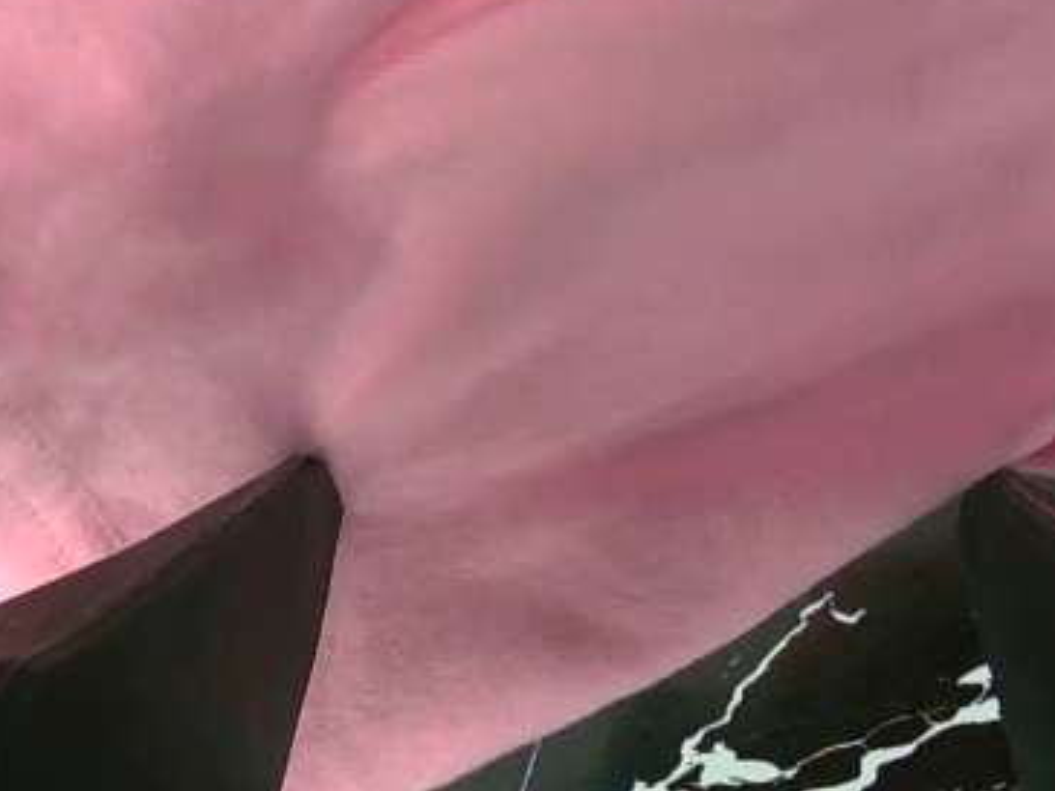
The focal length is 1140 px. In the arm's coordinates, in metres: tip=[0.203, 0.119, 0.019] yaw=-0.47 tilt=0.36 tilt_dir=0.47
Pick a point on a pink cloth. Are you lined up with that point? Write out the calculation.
Pink cloth: pixel (670, 99)
Going straight down, the gripper lands at: (632, 490)
Offset right in the picture ≈ 0.006 m
Offset up in the picture ≈ 0.051 m
Picture right, in the arm's axes = (cos(yaw), sin(yaw)) = (cos(-0.47), sin(-0.47)) = (0.892, -0.453)
Picture up, in the arm's axes = (-sin(yaw), cos(yaw)) = (0.453, 0.892)
Move = offset right · picture right + offset up · picture up = 0.006 · (0.892, -0.453) + 0.051 · (0.453, 0.892) = (0.028, 0.043) m
Target = tip + move = (0.203, 0.119) + (0.028, 0.043) = (0.231, 0.162) m
Length of the move = √(0.028² + 0.043²) = 0.051 m
Lined up (within 0.02 m)? 0.051 ≥ 0.02, so no
